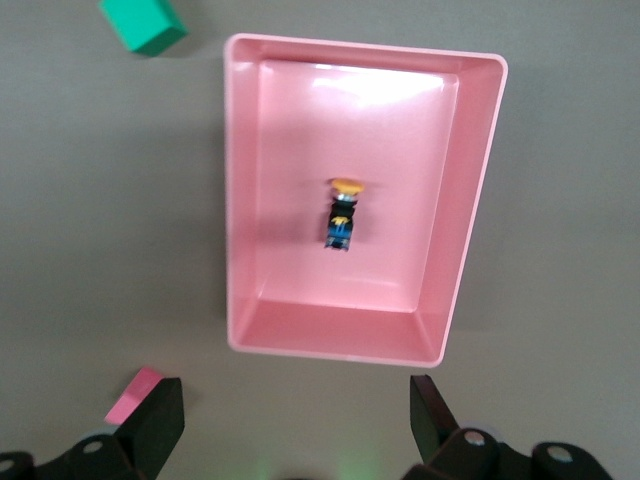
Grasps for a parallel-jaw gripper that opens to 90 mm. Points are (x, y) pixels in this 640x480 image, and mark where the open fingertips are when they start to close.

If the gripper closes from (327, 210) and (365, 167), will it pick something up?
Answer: No

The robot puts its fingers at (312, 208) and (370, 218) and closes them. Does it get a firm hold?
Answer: Yes

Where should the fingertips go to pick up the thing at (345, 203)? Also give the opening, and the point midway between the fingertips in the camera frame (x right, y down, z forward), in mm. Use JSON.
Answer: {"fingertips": [[321, 209], [362, 214]], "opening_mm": 50, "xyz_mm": [23, -36, 466]}

